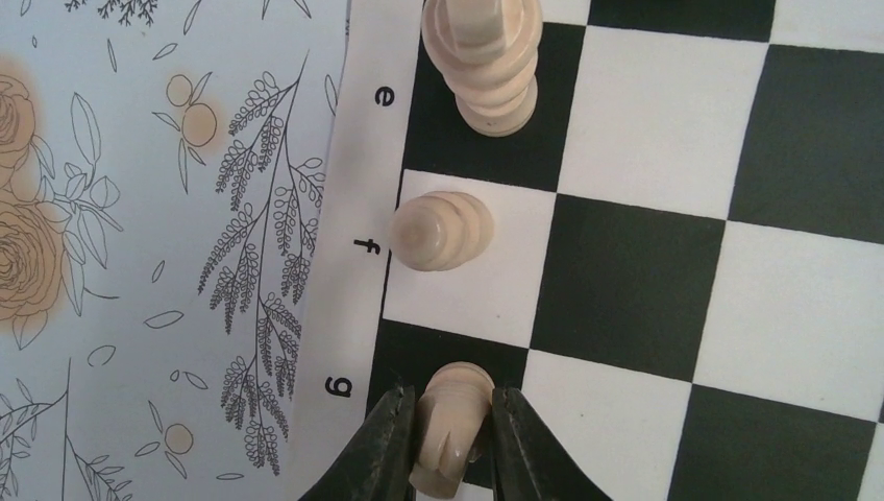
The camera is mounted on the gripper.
[INFO] vertical error from the tool axis to the pale tan pawn near (443, 223), wrist view: 4.6 cm up.
[INFO] side offset from the jaws to the pale tan pawn near (443, 223): 0.2 cm left.
[INFO] TCP aim correction toward the chessboard near (667, 297): 4.8 cm right and 1.9 cm up.
[INFO] fingers to the chessboard near (667, 297) forward along the tool axis: 1.6 cm.
